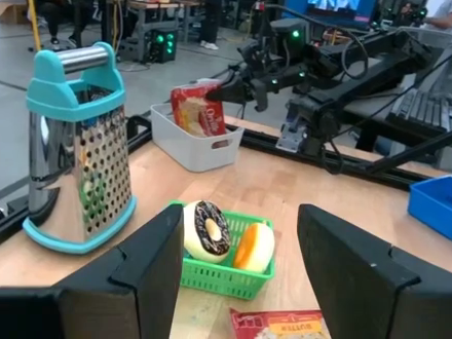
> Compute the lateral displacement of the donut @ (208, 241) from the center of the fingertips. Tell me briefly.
It's 1.2 centimetres to the left.
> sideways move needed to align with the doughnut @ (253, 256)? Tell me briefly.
Around 4.1 centimetres to the right.
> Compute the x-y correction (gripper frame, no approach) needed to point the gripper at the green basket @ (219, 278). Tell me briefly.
Move 0.1 centimetres to the right and 21.4 centimetres down.
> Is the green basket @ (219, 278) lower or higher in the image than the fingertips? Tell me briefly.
In the image, the green basket @ (219, 278) appears lower than the fingertips.
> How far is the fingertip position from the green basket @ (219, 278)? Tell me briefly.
Something like 31.0 centimetres.
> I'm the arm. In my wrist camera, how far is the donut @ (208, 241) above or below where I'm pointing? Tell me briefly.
Just 17.7 centimetres down.
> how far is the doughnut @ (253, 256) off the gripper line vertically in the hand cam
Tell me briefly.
I'd say 18.7 centimetres down.
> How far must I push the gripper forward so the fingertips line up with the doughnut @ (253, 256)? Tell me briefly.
Approximately 23.1 centimetres.
